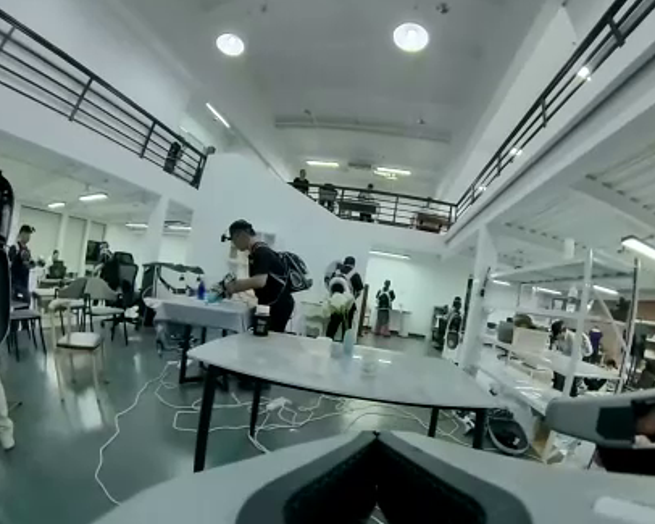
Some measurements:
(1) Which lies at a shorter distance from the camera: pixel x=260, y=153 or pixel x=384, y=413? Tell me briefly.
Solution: Should be pixel x=384, y=413.
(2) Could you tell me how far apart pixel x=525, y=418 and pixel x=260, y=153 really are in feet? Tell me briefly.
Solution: Looks like 25.4 feet.
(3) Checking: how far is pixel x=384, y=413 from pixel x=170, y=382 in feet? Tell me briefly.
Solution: About 6.6 feet apart.
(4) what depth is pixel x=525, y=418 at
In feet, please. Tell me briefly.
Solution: It's 4.9 feet away.
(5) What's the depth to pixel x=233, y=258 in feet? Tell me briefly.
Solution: About 15.5 feet.
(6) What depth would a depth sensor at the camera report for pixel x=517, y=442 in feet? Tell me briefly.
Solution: 3.9 feet, roughly.
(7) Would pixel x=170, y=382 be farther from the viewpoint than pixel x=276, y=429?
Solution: Yes
